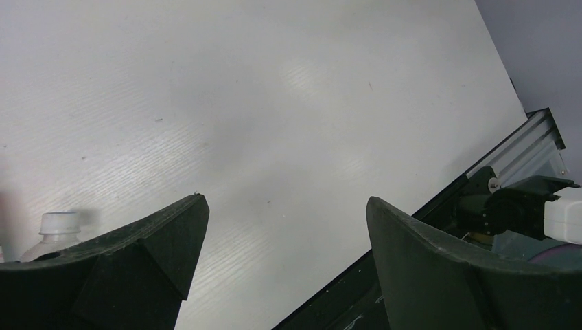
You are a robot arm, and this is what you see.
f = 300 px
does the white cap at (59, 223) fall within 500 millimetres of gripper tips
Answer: Yes
